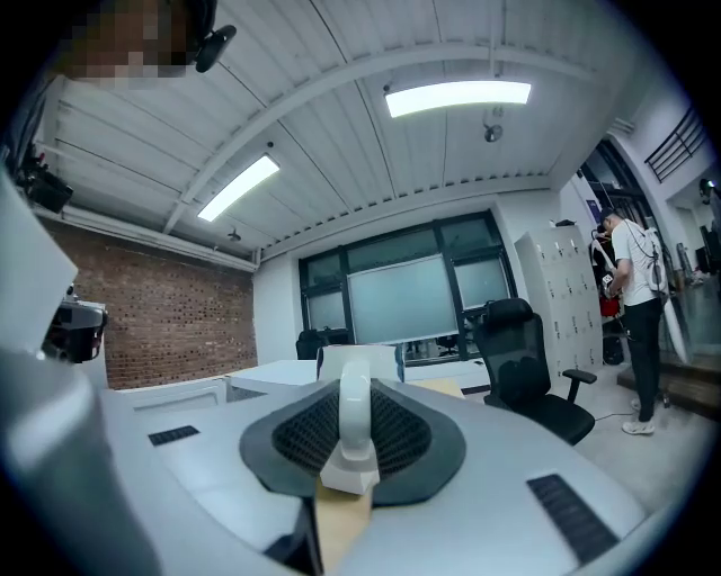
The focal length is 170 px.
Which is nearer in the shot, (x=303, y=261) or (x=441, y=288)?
(x=441, y=288)

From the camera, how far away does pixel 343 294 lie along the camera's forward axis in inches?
117.00

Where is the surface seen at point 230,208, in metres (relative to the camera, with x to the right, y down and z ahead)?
(-1.810, -1.244, 1.978)

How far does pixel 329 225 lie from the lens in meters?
2.784

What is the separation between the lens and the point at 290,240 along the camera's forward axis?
3047 mm

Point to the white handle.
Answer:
(354,419)

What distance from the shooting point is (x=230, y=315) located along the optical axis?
2.802 metres

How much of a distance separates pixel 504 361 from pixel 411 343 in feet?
5.640

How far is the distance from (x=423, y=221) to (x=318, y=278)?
216.0cm

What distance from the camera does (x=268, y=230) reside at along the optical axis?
2709 millimetres

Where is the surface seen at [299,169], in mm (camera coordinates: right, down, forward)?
(-663, -1454, 1661)

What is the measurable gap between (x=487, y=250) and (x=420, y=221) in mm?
1158

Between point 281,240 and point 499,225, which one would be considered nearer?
point 499,225

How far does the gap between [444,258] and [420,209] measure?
834mm

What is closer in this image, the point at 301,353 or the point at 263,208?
the point at 263,208

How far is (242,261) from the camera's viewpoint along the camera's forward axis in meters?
2.880

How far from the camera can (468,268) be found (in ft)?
7.714

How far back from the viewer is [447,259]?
246.6cm
